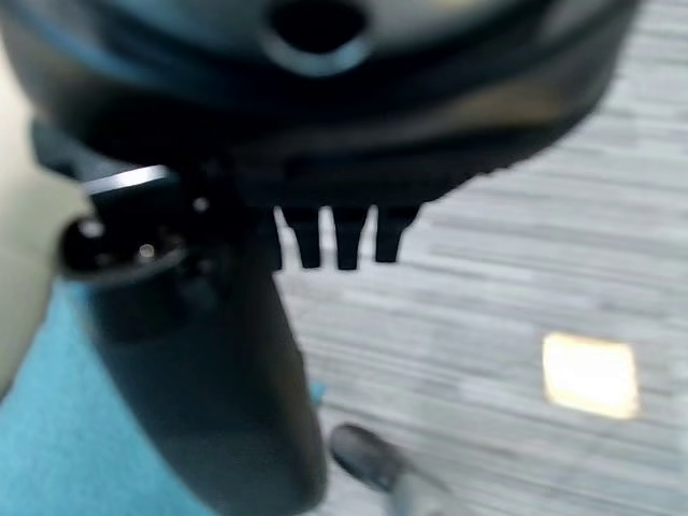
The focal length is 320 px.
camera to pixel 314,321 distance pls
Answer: 65.1 cm
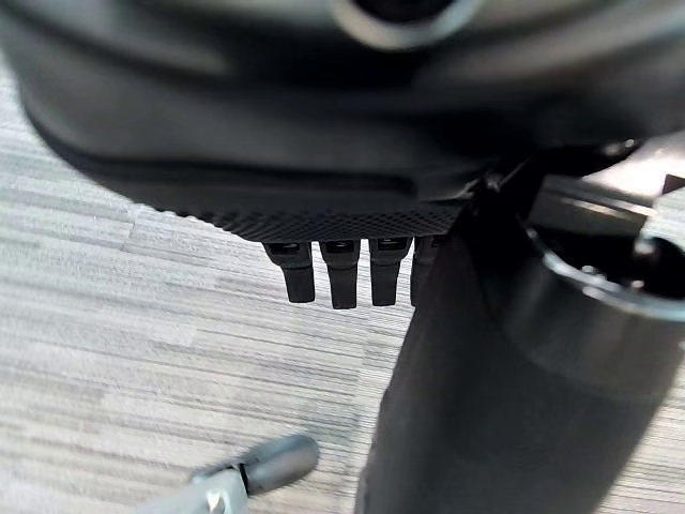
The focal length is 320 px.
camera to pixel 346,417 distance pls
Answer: 59.6 cm
